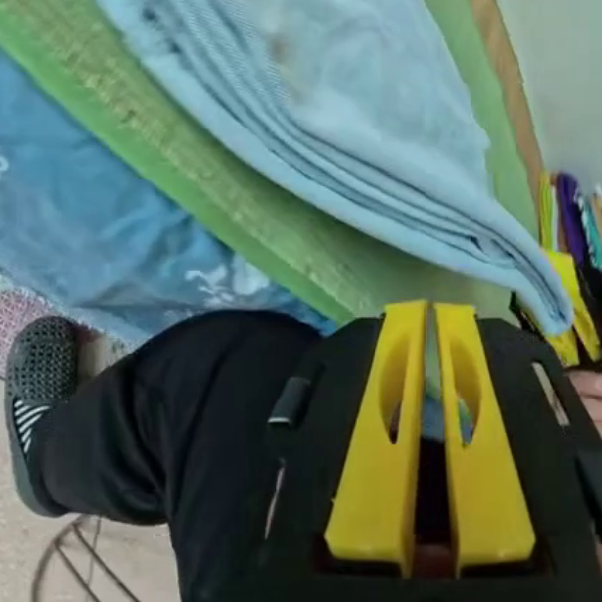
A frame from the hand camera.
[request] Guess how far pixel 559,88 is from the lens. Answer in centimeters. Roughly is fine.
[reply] 114
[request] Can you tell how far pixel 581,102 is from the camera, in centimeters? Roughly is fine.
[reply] 114
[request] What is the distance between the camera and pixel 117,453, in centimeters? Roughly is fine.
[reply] 40
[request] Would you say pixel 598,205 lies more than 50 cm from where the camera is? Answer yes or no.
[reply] yes
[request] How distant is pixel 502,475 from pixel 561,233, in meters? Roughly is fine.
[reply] 1.70
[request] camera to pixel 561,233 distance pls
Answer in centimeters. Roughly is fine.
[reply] 138
